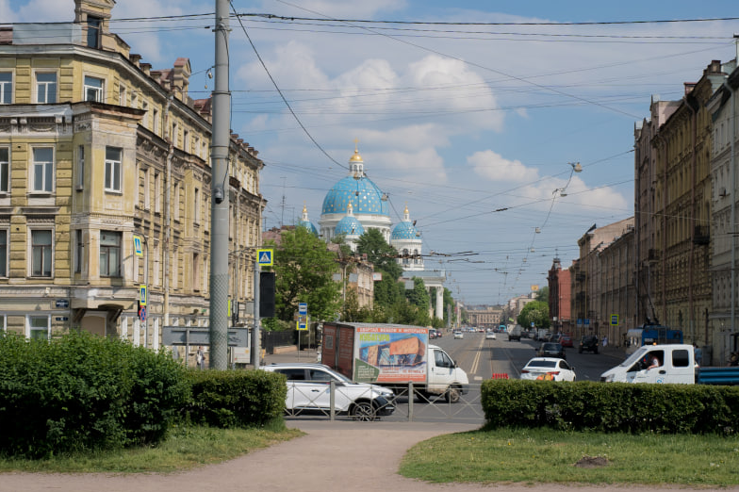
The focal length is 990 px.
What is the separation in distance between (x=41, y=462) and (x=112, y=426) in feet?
4.37

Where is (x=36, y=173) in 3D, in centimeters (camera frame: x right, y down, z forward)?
(-1364, -294, 4087)

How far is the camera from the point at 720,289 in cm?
5911

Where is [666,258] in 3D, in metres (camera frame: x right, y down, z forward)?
(23.24, 1.01, 77.38)

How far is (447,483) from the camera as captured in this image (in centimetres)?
1579

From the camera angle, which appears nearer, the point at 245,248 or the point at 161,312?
the point at 161,312

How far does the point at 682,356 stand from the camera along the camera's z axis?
33.0m

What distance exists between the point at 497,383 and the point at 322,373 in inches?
384

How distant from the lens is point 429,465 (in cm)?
1744

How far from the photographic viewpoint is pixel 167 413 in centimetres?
1870

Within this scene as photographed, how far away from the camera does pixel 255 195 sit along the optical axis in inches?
2726

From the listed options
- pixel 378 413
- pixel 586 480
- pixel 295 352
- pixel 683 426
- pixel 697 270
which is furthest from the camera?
pixel 295 352

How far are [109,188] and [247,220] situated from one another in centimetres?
2683

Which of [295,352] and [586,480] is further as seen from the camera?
[295,352]

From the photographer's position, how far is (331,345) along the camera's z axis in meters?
42.6

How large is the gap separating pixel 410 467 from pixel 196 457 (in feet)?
12.8

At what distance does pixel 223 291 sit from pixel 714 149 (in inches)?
1843

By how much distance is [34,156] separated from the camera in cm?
4074

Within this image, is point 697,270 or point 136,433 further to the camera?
point 697,270

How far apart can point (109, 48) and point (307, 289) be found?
38.9 meters

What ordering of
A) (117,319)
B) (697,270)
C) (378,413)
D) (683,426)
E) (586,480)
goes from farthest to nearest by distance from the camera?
1. (697,270)
2. (117,319)
3. (378,413)
4. (683,426)
5. (586,480)

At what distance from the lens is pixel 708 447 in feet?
61.2

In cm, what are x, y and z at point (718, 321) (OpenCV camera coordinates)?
(2079, 452, 5879)
